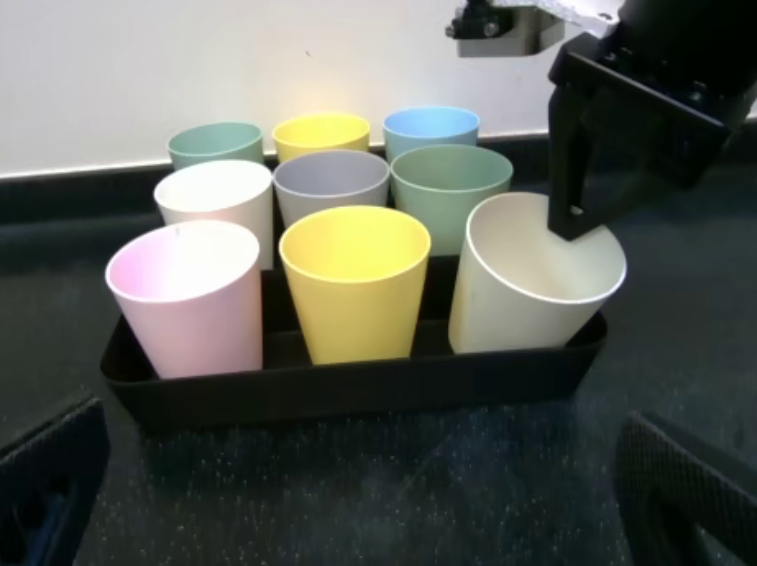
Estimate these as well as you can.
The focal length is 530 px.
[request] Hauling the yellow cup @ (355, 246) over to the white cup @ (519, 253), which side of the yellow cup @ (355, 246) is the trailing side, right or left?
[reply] left
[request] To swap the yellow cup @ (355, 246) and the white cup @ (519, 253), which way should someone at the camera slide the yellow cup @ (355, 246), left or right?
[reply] right
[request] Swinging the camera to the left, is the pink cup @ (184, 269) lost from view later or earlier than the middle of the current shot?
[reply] later
